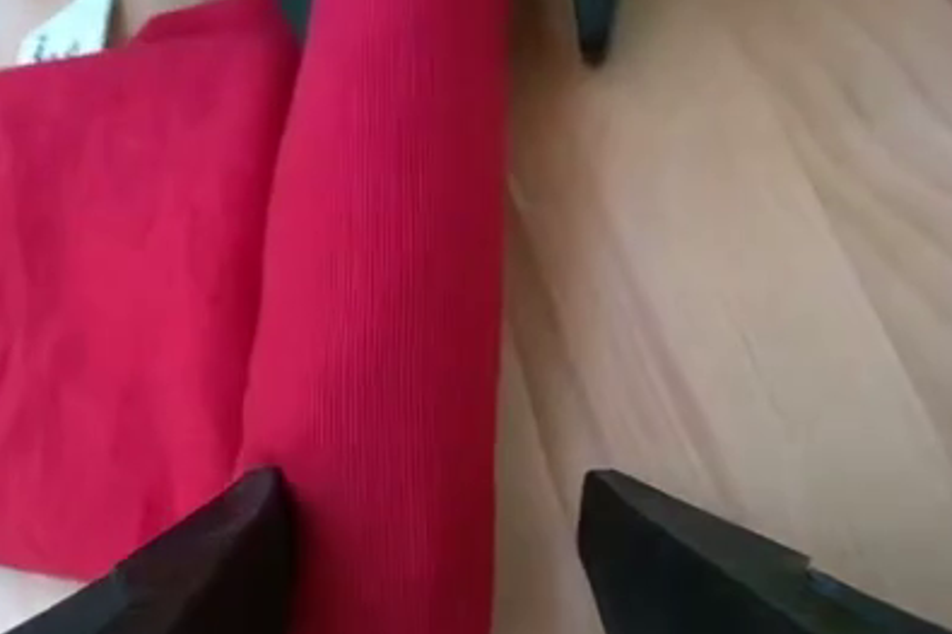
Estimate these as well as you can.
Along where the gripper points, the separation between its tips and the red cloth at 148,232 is 7.2 cm.
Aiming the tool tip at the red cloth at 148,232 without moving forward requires 5.7 cm left and 2.9 cm up.
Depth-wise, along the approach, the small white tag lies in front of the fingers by 14.1 cm.
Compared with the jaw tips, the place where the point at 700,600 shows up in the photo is lower.
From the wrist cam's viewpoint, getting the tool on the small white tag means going up.
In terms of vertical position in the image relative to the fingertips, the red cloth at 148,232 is further up.
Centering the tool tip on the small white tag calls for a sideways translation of 9.3 cm left.
